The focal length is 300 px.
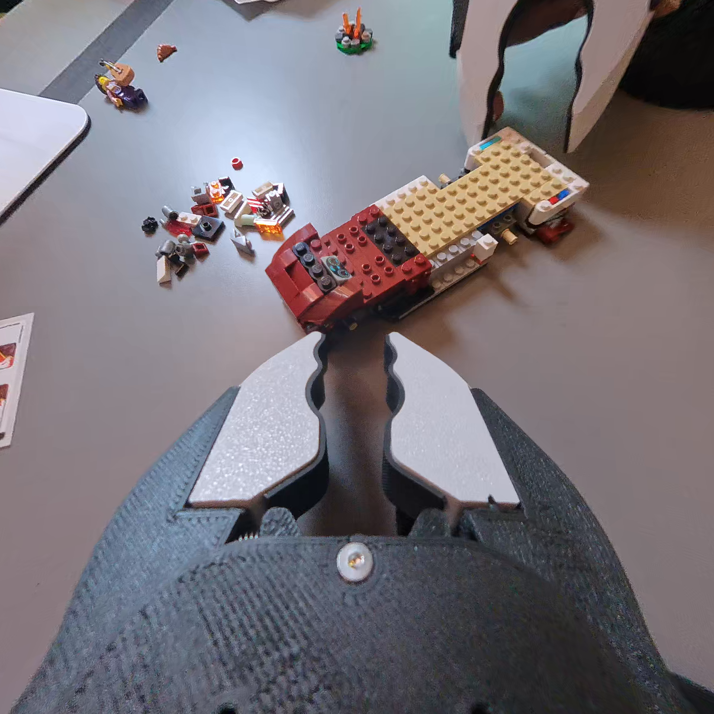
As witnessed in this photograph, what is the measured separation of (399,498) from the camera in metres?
0.07

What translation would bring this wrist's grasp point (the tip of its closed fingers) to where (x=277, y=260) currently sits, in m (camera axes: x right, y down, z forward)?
(-0.038, -0.038, 0.001)

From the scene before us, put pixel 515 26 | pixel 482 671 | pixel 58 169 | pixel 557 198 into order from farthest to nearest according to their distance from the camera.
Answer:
pixel 58 169, pixel 515 26, pixel 557 198, pixel 482 671

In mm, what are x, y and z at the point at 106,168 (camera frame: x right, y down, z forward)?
(-196, -148, 235)

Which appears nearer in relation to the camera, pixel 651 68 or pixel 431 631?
pixel 431 631

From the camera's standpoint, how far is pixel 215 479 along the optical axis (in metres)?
0.07

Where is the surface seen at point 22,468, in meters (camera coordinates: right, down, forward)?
(-0.175, 0.058, 0.157)

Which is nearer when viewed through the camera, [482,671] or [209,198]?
[482,671]

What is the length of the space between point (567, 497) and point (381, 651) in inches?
1.92

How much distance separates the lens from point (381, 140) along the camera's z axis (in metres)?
0.22

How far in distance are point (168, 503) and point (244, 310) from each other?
13.5cm

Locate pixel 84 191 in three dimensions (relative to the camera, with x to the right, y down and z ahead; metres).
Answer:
(-0.206, -0.125, 0.227)

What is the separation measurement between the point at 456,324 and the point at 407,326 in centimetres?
2.7

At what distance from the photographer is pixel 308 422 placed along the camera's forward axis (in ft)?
0.27

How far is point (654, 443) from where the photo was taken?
138mm

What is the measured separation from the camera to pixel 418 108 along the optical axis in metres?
0.23

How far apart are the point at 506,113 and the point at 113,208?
297 millimetres

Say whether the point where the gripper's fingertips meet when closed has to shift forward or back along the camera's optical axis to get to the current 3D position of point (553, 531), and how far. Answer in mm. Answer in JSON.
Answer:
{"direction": "back", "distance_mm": 86}

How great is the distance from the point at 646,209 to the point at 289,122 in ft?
0.83

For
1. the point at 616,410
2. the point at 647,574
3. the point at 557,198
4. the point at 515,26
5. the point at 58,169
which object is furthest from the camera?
the point at 58,169

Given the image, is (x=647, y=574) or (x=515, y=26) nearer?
(x=647, y=574)

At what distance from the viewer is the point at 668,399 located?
0.473 ft

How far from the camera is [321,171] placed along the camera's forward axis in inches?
8.51

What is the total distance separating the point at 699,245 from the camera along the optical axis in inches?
6.76

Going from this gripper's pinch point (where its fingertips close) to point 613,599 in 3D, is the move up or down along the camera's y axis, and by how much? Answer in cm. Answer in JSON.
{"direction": "down", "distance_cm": 4.9}

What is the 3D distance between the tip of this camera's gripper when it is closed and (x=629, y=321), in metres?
0.15

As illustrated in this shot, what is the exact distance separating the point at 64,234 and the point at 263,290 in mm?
160
